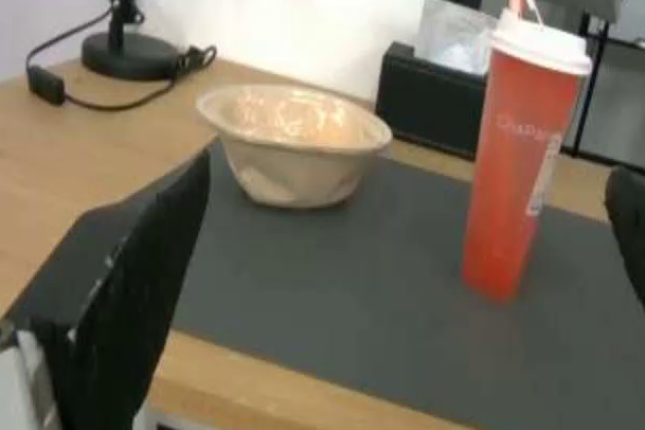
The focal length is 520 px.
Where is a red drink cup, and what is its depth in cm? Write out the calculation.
Position in the image: (518, 162)
Edges: (480, 123), (560, 146)
Apparent span = √((560 − 480)² + (146 − 123)²) = 83 px
Actual span ≈ 6.8 cm
Distance = focal length × actual span / apparent span = 520 × 6.8 / 83 = 42.6 cm
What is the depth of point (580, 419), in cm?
37.3
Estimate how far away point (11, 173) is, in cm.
49.5
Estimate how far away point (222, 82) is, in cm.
86.6
